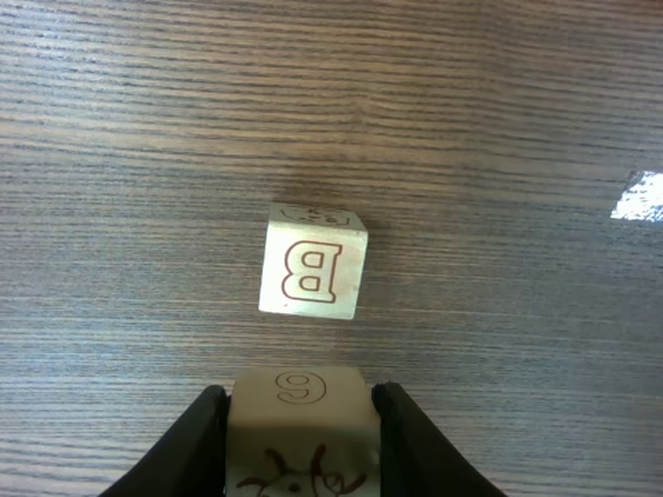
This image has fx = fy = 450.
Who's closer to the camera, pixel (339, 463) or pixel (424, 156)? Use a full sentence. Measured from the camera, the closer of pixel (339, 463) and pixel (424, 156) is pixel (339, 463).
Given 40cm, is pixel (486, 213) nearer the camera than that? Yes or no? Yes.
Distance of pixel (86, 374) from camera < 10cm? Yes or no? No.
Is the camera more than 12cm away from the worktop at (26, 164)? Yes or no? Yes.
what depth is the tower at (314, 262) at
I need it in centimetres. Use a full sentence. In this image, the depth of the tower at (314, 262) is roughly 13.4cm.
Tell me the distance from the viewpoint to pixel (547, 166). I need it in centimetres. Tell me briefly. The camera depth at pixel (547, 166) is 16.5cm.
what depth is pixel (314, 250) at
I need it in centimetres. Use a full sentence. The distance between the camera and pixel (314, 250) comes out to 13.3cm.
